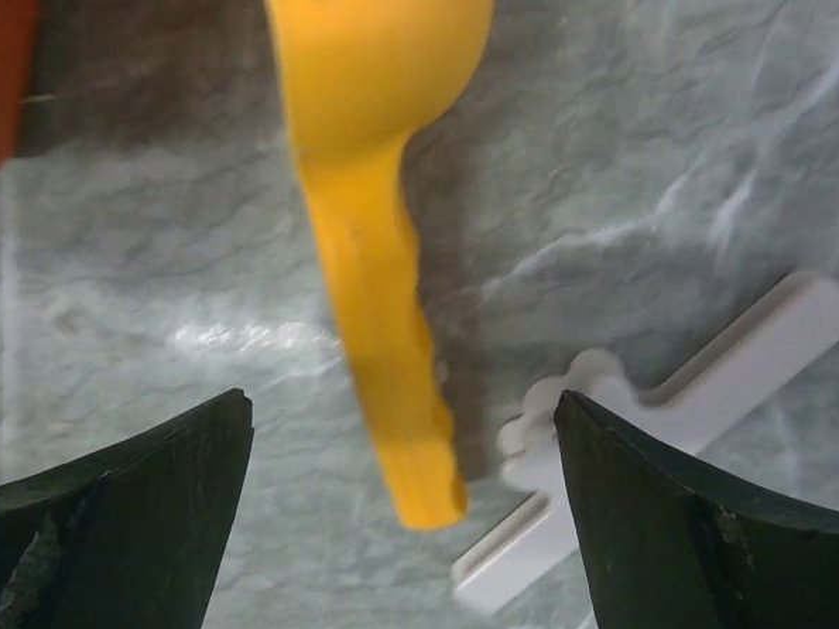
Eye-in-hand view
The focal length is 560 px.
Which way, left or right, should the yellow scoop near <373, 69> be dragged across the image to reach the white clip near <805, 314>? right
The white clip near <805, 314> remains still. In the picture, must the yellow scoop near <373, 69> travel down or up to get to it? down
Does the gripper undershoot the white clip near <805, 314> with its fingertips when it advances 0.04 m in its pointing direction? No.
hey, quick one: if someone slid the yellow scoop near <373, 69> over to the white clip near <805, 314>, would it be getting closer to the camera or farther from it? farther
